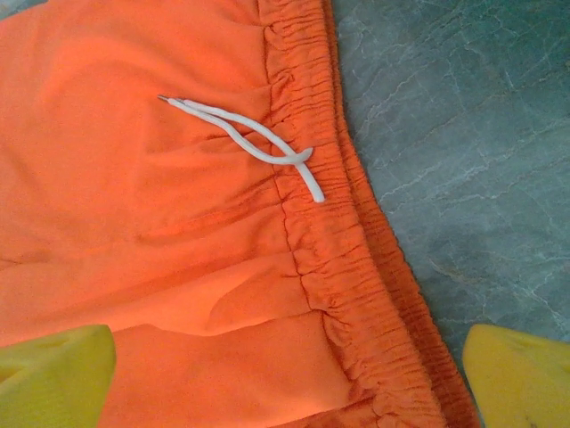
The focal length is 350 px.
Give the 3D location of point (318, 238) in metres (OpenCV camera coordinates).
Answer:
(0.016, 0.015, 0.192)

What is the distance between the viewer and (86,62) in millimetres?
323

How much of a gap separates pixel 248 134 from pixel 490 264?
0.163 m

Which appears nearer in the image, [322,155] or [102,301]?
[322,155]

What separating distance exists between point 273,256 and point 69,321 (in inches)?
7.22

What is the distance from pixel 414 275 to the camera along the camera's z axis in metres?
0.197

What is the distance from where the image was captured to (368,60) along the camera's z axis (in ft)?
0.722

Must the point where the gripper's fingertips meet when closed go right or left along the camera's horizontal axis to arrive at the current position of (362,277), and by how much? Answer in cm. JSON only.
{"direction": "right", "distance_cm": 3.6}

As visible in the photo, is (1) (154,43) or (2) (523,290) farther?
(1) (154,43)

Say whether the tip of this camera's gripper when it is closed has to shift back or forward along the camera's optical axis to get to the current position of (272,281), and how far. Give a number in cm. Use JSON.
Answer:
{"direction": "forward", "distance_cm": 10.0}

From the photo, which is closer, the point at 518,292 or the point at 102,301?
the point at 518,292

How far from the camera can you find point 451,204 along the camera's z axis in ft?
0.632

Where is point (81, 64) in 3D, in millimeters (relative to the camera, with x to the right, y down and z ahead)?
(-196, -138, 326)

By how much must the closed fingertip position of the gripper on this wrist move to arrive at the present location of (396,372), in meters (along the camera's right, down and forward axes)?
(0.051, 0.042, 0.072)

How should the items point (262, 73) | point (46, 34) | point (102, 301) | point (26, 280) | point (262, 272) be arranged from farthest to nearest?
point (46, 34), point (26, 280), point (102, 301), point (262, 73), point (262, 272)

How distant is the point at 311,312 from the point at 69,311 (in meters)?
0.208

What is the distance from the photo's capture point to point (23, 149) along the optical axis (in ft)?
1.205

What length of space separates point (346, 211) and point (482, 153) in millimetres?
80

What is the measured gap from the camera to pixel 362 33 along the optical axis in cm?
22.3

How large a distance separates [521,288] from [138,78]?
12.11 inches

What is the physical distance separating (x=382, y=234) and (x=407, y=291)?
0.034 m

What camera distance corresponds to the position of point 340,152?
201 millimetres

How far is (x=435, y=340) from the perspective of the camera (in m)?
0.186

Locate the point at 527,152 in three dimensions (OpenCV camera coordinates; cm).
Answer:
(12.4, -3.0, 17.9)

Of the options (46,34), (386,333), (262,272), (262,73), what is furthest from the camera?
(46,34)

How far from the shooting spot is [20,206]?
1.165 feet

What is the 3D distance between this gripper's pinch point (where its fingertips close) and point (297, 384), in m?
0.102
